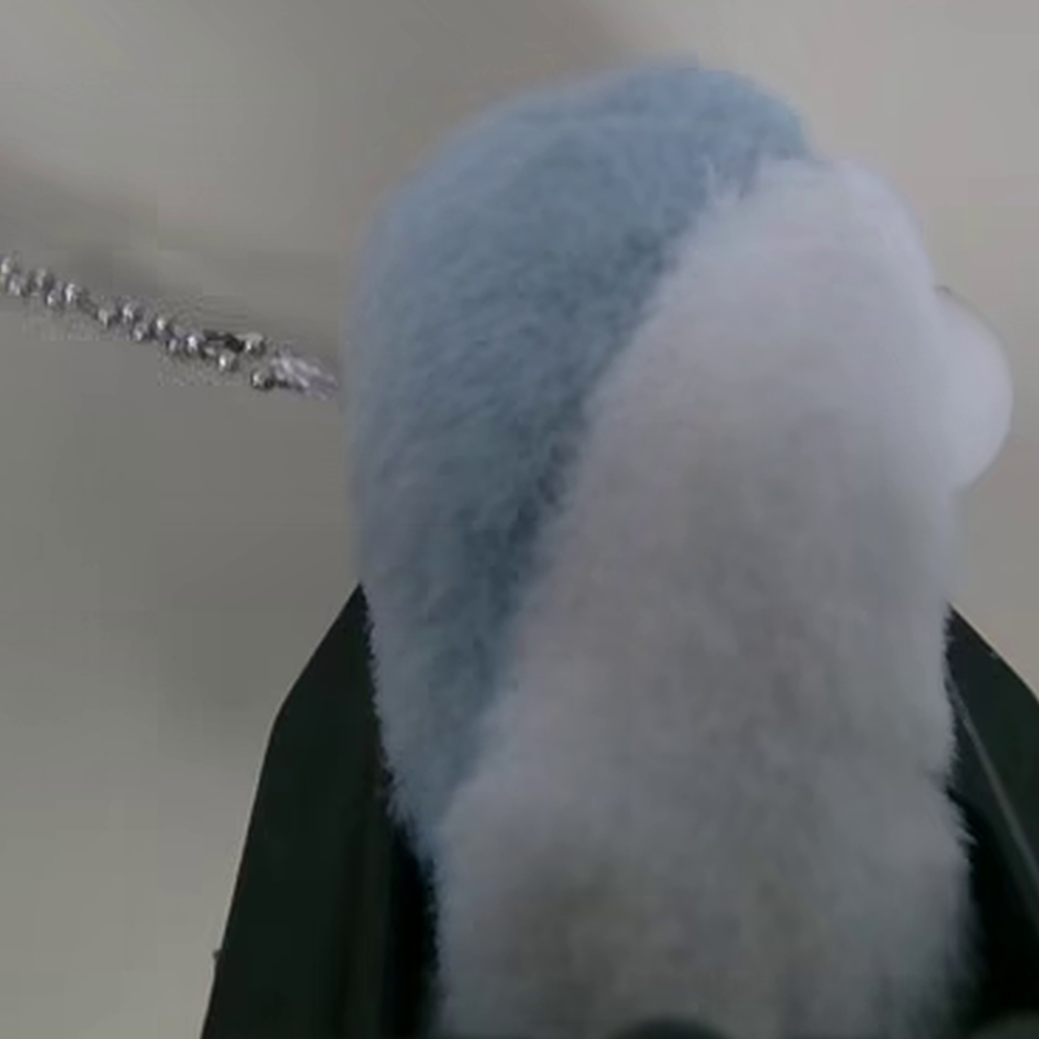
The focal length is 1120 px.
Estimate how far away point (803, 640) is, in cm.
5.9
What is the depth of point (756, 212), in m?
0.068
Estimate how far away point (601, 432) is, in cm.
6.3
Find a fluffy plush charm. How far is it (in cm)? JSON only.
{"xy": [674, 558], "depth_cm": 6.0}
